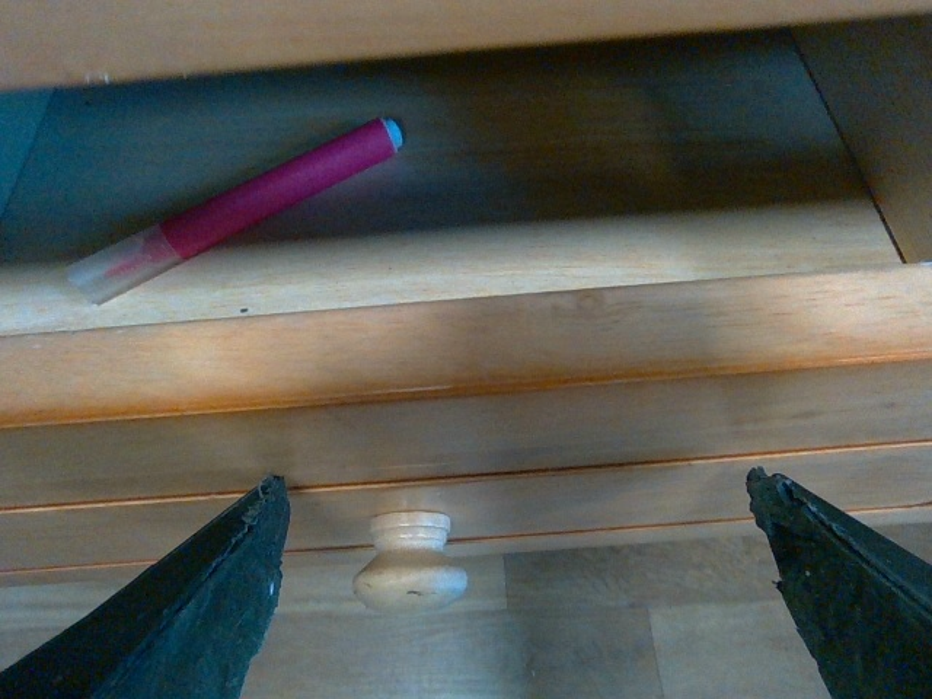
- Distance of the round pale knob @ (411, 559) from the lens? Give it in mm. A rough figure will do.
- ~115 mm
- Let's figure out how wide the pink marker @ (241, 208) is. Give it in mm. A rough figure will do.
- ~15 mm
- Who's closer to the camera, the drawer @ (466, 351) or the pink marker @ (241, 208)?
- the drawer
- wondering how long the pink marker @ (241, 208) is
Give it in mm. A rough figure will do.
- ~125 mm
